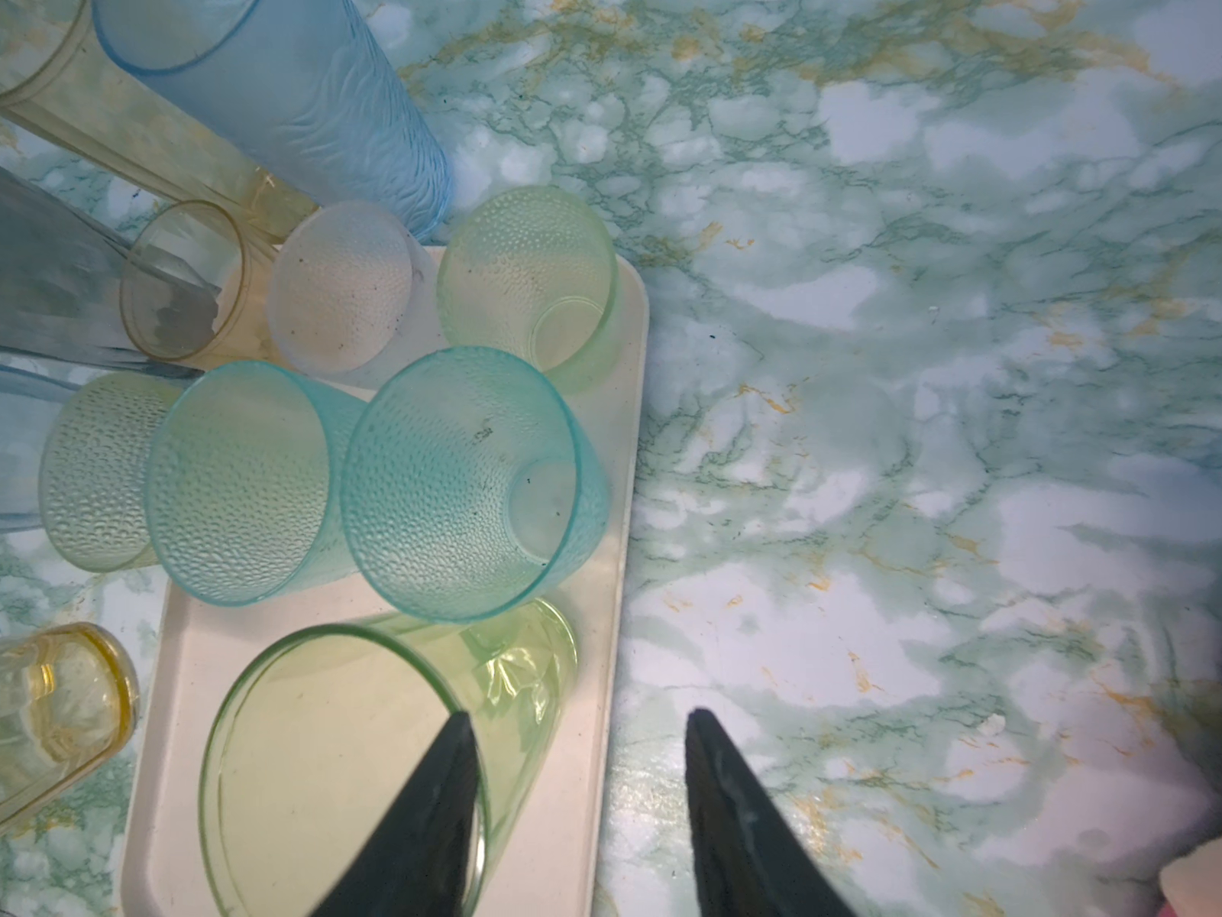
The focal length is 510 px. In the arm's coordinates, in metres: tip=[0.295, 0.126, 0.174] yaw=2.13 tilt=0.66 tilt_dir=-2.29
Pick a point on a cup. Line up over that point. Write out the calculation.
Cup: pixel (350, 294)
Going straight down, the gripper lands at: (643, 607)
Error right in the image ≈ -0.113 m
Error up in the image ≈ 0.129 m
Image right, in the arm's axes = (cos(yaw), sin(yaw)) = (cos(2.13), sin(2.13)) = (-0.531, 0.848)
Image up, in the arm's axes = (-sin(yaw), cos(yaw)) = (-0.848, -0.531)
Move = error right · image right + error up · image up = -0.113 · (-0.531, 0.848) + 0.129 · (-0.848, -0.531) = (-0.049, -0.164) m
Target = tip + move = (0.295, 0.126) + (-0.049, -0.164) = (0.246, -0.038) m
Distance to move = √((-0.049)² + (-0.164)²) = 0.171 m
Lined up already (within 0.02 m)? 0.171 ≥ 0.02, so no
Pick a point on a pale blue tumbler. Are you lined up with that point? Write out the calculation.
Pale blue tumbler: pixel (279, 71)
Going straight down, the gripper lands at: (643, 607)
Error right in the image ≈ -0.115 m
Error up in the image ≈ 0.189 m
Image right, in the arm's axes = (cos(yaw), sin(yaw)) = (cos(2.13), sin(2.13)) = (-0.531, 0.848)
Image up, in the arm's axes = (-sin(yaw), cos(yaw)) = (-0.848, -0.531)
Move = error right · image right + error up · image up = -0.115 · (-0.531, 0.848) + 0.189 · (-0.848, -0.531) = (-0.099, -0.198) m
Target = tip + move = (0.295, 0.126) + (-0.099, -0.198) = (0.196, -0.072) m
Distance to move = √((-0.099)² + (-0.198)²) = 0.221 m
Lined up (within 0.02 m)? 0.221 ≥ 0.02, so no
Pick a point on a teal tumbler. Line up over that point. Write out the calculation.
Teal tumbler: pixel (249, 444)
Going straight down, the gripper lands at: (643, 607)
Error right in the image ≈ -0.126 m
Error up in the image ≈ 0.063 m
Image right, in the arm's axes = (cos(yaw), sin(yaw)) = (cos(2.13), sin(2.13)) = (-0.531, 0.848)
Image up, in the arm's axes = (-sin(yaw), cos(yaw)) = (-0.848, -0.531)
Move = error right · image right + error up · image up = -0.126 · (-0.531, 0.848) + 0.063 · (-0.848, -0.531) = (0.013, -0.140) m
Target = tip + move = (0.295, 0.126) + (0.013, -0.140) = (0.308, -0.014) m
Distance to move = √(0.013² + (-0.140)²) = 0.141 m
Lined up already (within 0.02 m)? 0.141 ≥ 0.02, so no
